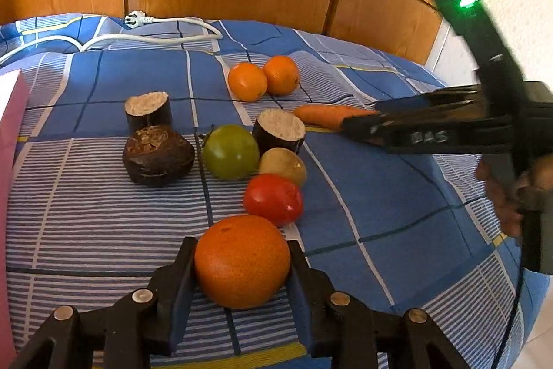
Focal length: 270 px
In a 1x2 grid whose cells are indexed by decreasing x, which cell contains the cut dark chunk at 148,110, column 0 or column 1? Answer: Column 1
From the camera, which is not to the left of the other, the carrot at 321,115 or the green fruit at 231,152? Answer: The carrot
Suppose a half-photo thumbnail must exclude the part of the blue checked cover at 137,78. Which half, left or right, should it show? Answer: Right
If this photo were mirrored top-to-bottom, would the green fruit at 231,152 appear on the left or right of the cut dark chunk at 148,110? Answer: Right
